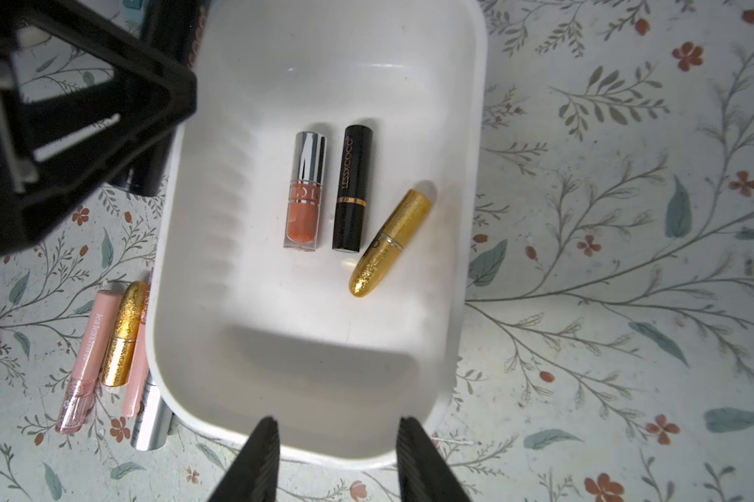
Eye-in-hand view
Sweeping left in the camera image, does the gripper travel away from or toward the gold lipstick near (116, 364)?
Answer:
toward
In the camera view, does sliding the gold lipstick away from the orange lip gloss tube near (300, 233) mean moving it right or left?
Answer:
left
